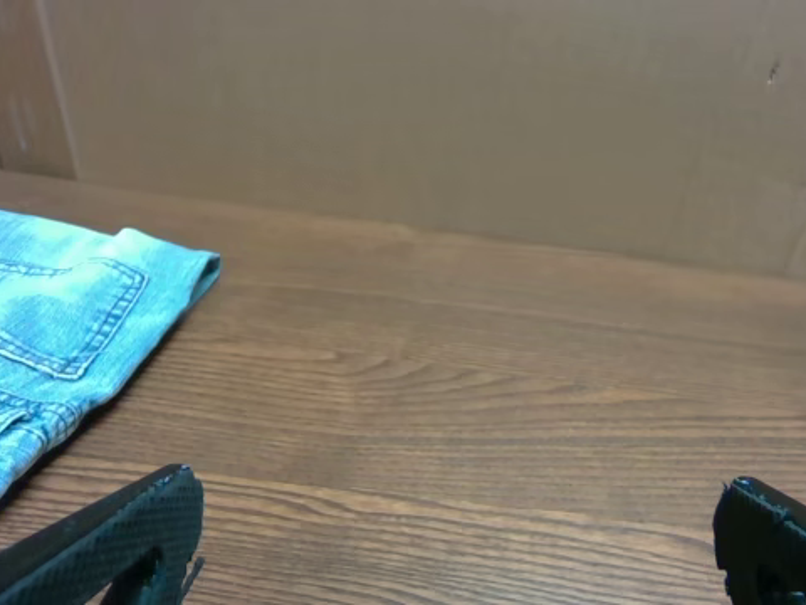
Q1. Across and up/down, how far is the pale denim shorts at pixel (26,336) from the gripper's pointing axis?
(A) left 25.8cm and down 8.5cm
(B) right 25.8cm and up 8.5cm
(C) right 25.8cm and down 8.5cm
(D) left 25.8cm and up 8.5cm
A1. A

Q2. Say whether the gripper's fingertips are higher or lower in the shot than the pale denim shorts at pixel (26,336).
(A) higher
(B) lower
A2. B

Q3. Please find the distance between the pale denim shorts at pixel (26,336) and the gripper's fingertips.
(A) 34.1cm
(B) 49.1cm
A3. A

